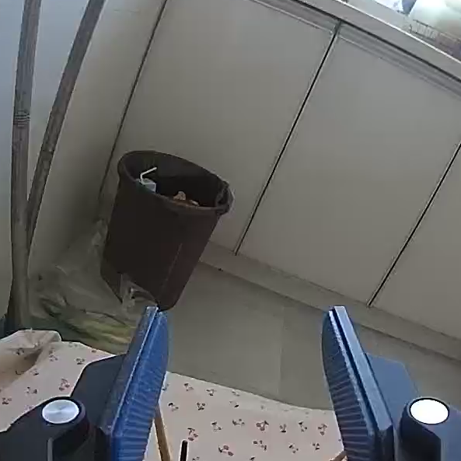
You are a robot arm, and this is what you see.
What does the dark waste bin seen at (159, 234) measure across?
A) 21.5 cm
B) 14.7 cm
A
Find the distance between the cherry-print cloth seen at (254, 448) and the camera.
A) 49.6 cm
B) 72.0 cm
A
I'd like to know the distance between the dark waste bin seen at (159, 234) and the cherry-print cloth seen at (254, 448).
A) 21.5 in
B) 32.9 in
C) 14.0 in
A
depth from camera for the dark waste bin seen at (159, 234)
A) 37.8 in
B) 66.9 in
A
